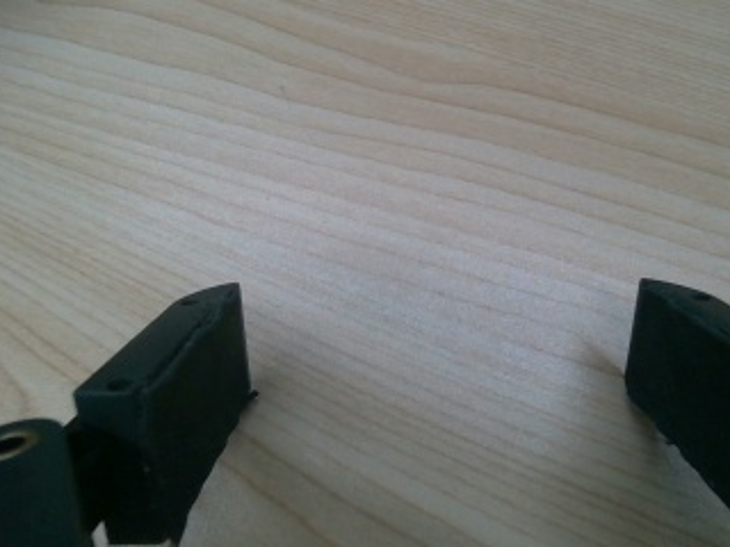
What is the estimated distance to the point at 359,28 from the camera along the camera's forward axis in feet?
0.522

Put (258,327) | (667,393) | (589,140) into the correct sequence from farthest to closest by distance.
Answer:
(589,140) > (258,327) > (667,393)

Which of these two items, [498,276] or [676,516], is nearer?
[676,516]

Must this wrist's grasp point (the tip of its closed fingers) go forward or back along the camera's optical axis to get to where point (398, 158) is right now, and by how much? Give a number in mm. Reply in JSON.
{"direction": "forward", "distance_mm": 20}

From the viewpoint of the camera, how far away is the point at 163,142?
0.454ft

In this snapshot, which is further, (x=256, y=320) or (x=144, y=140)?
(x=144, y=140)

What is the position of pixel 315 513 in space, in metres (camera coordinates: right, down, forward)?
(-0.009, 0.044, 0.092)

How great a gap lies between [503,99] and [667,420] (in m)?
0.099

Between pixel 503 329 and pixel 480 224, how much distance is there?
28 mm

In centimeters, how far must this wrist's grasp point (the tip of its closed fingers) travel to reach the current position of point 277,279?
3.7

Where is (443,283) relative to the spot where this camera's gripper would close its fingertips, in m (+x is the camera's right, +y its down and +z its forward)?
(0.002, -0.004, 0.002)

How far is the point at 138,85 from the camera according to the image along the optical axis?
15.0cm

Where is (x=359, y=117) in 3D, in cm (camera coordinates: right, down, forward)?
(-0.1, -4.4, 14.0)

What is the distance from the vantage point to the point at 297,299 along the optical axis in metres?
0.113

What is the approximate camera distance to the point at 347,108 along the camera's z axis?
0.142m

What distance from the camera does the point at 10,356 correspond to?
11.1 centimetres

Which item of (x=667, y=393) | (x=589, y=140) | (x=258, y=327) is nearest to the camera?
(x=667, y=393)

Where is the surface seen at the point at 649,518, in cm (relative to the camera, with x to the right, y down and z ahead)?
(5.3, 4.6, 8.8)

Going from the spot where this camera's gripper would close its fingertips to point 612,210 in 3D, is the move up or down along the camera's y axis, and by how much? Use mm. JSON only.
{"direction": "up", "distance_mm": 22}

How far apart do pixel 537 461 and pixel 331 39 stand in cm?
13.4

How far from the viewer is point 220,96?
0.146 metres

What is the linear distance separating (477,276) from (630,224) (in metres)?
0.042

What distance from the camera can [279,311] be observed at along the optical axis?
0.112 m

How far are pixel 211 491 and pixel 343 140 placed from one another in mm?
91

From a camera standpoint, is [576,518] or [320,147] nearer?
[576,518]

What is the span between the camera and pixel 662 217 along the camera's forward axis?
0.119 metres
